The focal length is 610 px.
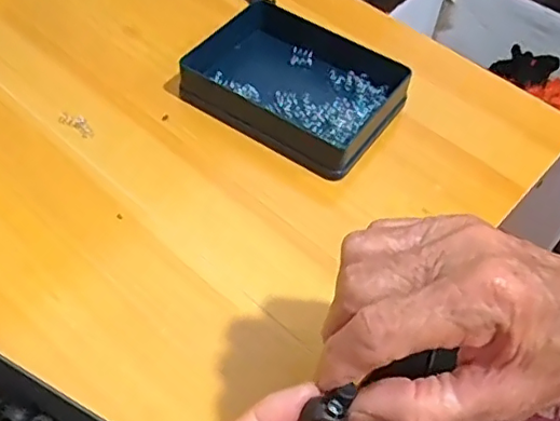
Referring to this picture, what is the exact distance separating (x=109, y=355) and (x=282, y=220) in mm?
140

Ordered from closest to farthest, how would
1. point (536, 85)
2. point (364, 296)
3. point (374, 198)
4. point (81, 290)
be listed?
1. point (364, 296)
2. point (81, 290)
3. point (374, 198)
4. point (536, 85)

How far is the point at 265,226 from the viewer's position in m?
0.404

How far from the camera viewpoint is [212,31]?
0.511m

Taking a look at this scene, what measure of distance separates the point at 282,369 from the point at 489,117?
0.883ft

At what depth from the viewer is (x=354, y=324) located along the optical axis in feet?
0.735

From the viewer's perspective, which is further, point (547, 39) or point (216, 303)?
point (547, 39)

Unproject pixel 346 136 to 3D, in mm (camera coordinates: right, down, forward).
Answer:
(48, -53, 441)

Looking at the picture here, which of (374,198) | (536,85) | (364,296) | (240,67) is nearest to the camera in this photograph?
(364,296)

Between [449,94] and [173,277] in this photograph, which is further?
[449,94]

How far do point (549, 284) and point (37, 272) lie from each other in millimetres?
287

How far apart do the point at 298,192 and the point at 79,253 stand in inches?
5.90

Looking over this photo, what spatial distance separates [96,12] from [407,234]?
1.289 feet

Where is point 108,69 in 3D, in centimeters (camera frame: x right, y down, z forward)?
(-13.6, -11.2, 48.5)

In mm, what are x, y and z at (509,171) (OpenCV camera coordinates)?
(168, -29, 450)

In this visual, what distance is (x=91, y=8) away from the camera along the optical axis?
1.745 feet

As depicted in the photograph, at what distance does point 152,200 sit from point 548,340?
0.890 feet

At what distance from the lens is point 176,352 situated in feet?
1.127

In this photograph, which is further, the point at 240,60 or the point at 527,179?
the point at 240,60

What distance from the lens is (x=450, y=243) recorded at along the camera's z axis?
232 mm

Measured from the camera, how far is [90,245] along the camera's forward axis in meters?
0.384

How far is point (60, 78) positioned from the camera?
1.564ft

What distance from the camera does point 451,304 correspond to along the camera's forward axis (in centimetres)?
21.3
